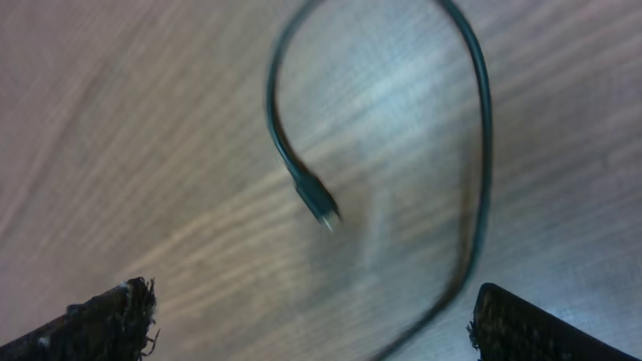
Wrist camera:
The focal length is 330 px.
1. Am I, at my fingertips, closer than 120 mm to the small connector seen at (317, 199)?
Yep.
